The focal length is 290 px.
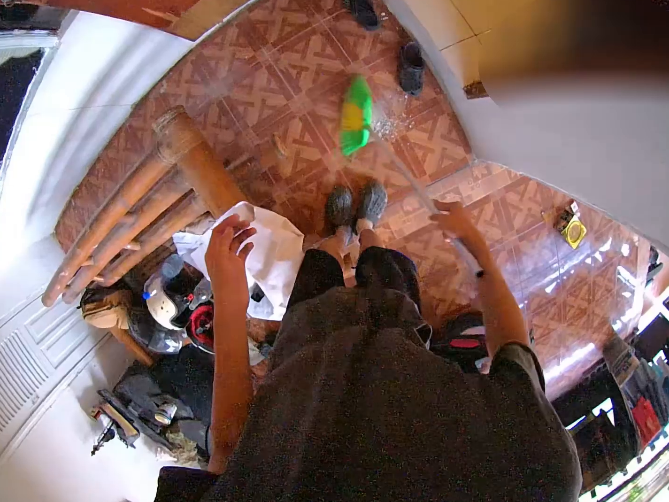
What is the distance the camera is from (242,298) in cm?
43.1

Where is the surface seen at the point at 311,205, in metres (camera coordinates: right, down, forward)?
(-0.104, -0.208, 1.314)

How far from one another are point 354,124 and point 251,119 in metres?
0.458

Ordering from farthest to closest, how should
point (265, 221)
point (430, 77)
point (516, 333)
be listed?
point (430, 77) → point (265, 221) → point (516, 333)

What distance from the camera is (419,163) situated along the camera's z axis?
47.80 inches

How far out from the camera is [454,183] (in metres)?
1.257

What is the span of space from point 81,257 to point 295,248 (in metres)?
0.925

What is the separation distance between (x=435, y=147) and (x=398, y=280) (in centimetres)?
74.9

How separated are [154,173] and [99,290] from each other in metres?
0.990

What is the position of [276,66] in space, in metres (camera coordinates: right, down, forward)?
(-0.239, -0.809, 1.064)

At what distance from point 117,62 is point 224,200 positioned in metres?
0.792

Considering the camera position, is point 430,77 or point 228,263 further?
point 430,77

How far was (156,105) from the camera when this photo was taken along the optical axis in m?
1.119

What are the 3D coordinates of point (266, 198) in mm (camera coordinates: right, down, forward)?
(-316, -246, 1311)

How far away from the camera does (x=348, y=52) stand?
1019 mm

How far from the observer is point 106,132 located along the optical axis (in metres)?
1.098

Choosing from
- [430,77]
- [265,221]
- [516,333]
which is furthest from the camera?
[430,77]

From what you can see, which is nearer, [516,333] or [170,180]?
[516,333]

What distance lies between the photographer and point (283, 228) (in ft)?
2.632

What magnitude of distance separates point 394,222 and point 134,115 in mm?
1493

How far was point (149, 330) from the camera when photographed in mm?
1295

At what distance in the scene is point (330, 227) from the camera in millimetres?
1368
